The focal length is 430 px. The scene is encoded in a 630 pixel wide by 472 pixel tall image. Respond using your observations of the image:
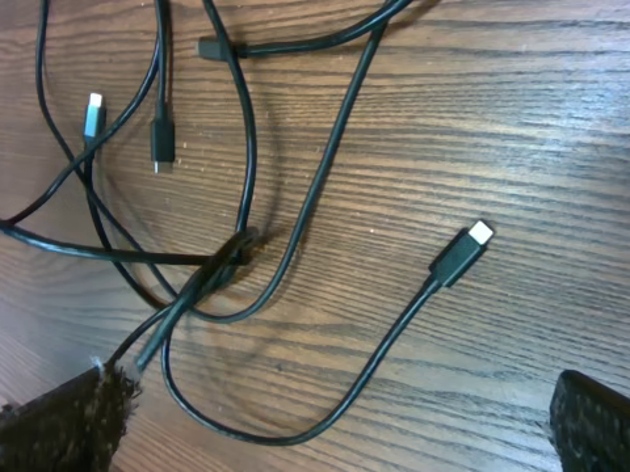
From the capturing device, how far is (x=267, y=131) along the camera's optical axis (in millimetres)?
215

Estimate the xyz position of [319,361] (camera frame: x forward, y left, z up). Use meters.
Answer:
(0.217, -0.003, -0.064)

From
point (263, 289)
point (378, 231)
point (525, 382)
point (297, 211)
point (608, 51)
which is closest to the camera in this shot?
point (608, 51)

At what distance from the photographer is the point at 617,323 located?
0.451 feet

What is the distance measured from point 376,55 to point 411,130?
35 mm

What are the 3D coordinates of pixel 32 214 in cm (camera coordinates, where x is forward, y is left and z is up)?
(38.1, 24.1, 1.9)

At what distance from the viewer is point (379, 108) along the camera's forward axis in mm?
178

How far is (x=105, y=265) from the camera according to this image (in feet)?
1.06

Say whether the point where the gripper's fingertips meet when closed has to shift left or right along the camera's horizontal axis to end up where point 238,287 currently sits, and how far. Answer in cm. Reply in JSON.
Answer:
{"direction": "left", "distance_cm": 5.0}

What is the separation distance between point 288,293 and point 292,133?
8.1cm

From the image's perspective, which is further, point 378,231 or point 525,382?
point 378,231

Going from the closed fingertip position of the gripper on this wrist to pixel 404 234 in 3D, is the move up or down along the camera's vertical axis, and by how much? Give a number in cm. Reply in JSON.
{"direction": "up", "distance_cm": 3.5}

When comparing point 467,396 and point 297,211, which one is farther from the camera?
point 297,211

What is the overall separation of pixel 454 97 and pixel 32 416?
0.509 ft

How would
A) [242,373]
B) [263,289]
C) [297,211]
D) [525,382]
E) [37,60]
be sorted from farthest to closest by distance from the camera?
[37,60] → [242,373] → [263,289] → [297,211] → [525,382]

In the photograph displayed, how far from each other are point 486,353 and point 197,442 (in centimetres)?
21.2

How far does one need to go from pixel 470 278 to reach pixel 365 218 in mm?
52

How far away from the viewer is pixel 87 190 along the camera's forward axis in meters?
0.31

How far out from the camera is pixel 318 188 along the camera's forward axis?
0.649 feet

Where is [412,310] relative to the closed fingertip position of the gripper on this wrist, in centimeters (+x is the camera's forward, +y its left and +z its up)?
(8.4, -3.5, 0.3)

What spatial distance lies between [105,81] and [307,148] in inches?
6.73

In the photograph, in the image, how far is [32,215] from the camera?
0.38 meters

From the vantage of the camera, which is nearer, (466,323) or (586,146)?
(586,146)

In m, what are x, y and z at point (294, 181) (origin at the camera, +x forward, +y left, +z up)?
(0.210, 0.010, 0.027)

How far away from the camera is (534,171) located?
14.6 centimetres

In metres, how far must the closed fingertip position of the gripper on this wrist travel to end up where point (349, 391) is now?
0.12

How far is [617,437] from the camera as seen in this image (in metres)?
0.07
